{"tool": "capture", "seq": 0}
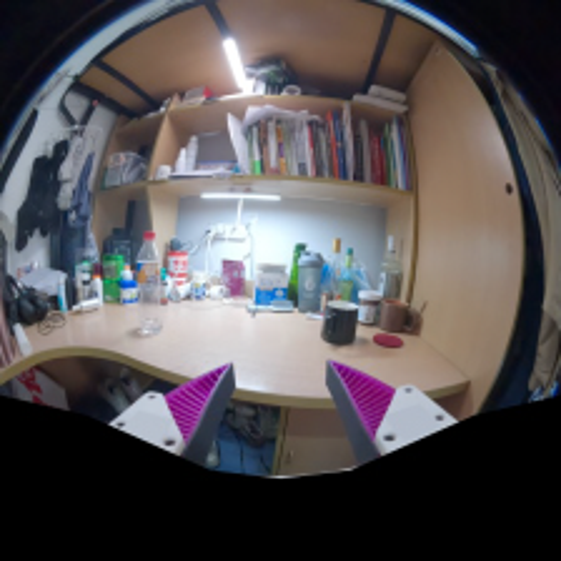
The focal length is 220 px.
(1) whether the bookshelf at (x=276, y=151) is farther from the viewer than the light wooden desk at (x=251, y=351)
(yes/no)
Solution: Yes
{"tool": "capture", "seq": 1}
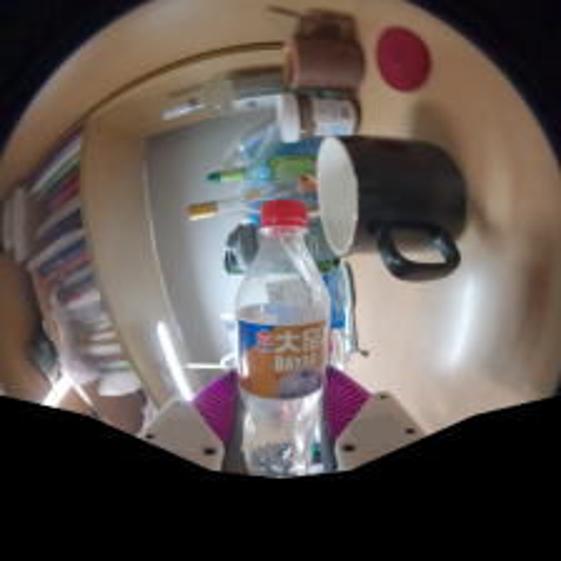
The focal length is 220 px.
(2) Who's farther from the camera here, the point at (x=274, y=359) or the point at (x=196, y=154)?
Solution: The point at (x=196, y=154)
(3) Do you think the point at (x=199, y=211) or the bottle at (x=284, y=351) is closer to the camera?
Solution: The bottle at (x=284, y=351)
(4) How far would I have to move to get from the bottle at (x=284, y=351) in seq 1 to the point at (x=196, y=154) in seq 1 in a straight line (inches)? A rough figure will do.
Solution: Around 28 in
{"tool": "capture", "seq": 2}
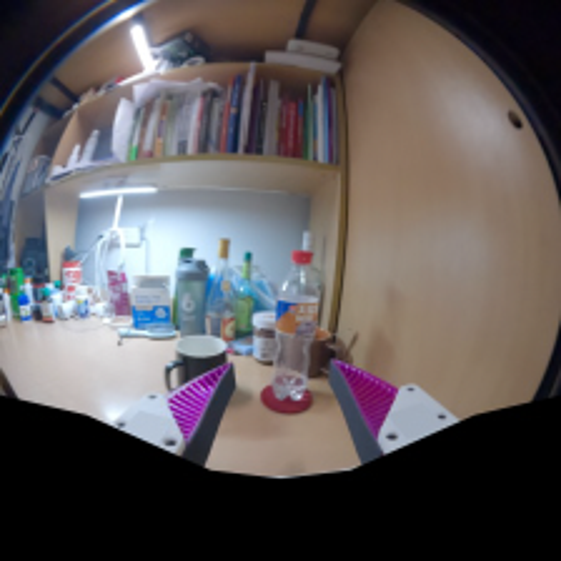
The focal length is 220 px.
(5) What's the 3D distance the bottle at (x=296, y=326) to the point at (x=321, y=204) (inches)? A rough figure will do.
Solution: Around 17 in
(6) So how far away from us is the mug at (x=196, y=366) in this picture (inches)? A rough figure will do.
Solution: Around 12 in
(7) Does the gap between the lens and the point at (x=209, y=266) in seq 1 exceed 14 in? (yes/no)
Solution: Yes
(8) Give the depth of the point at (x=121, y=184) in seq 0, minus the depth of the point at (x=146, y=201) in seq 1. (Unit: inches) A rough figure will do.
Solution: 8 in
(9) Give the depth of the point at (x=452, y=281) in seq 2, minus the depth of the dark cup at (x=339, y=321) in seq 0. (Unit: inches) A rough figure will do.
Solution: -14 in
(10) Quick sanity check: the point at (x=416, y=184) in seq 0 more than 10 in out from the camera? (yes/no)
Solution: Yes
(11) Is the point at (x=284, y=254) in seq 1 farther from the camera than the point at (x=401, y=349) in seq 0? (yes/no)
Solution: No
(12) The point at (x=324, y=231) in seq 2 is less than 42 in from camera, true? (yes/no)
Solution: Yes
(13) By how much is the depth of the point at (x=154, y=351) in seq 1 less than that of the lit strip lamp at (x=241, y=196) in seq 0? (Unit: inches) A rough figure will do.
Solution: 13 in
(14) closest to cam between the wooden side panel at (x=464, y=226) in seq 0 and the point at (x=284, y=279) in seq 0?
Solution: The wooden side panel at (x=464, y=226) in seq 0
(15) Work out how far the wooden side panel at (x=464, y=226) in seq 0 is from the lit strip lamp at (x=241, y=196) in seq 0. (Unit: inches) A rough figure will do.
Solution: Around 29 in
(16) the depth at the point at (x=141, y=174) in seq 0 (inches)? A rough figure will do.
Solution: Around 30 in
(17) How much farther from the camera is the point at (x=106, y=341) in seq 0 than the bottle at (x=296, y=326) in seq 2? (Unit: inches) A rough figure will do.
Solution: 2 in
